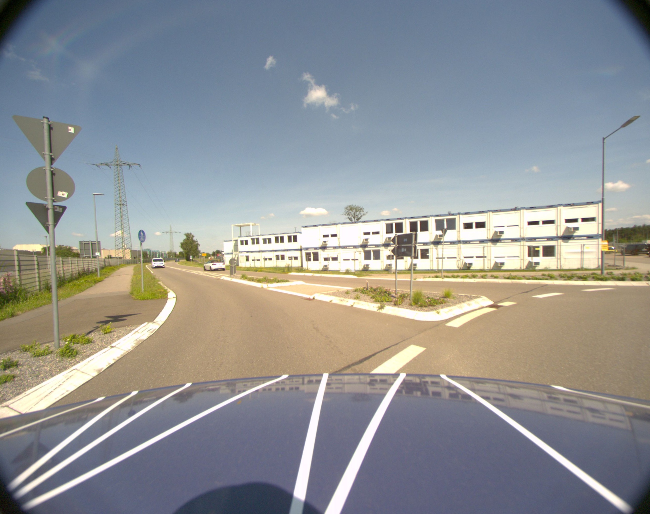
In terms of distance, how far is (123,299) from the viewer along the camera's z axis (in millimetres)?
10114

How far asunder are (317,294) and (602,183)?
18298 millimetres

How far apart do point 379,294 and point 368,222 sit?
17767 mm

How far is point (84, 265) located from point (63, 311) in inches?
750

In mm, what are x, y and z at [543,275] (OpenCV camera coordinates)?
(13401, 1012, 14082)

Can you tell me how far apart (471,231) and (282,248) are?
2619 cm

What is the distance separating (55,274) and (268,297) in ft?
46.4

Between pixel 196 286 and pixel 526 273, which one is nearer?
pixel 196 286

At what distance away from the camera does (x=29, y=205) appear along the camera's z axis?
3.77m

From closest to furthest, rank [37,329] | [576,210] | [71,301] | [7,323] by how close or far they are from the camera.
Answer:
[37,329] < [7,323] < [71,301] < [576,210]

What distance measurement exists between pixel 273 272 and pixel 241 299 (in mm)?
14165

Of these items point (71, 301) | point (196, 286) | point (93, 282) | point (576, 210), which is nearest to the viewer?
point (71, 301)

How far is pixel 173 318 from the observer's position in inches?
258

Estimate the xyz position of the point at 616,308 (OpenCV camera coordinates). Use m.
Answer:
(7.92, 1.32, 6.23)

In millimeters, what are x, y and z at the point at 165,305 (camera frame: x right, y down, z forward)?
(-5929, 1701, 8432)

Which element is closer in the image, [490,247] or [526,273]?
[526,273]

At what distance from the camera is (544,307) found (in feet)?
21.8

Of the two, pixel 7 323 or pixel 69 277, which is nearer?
pixel 7 323

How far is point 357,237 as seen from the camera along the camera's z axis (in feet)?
84.8

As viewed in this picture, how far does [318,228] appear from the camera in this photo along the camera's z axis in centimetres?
2753

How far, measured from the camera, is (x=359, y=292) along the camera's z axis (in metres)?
9.26

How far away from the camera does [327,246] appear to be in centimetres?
2724

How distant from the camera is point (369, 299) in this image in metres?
8.12
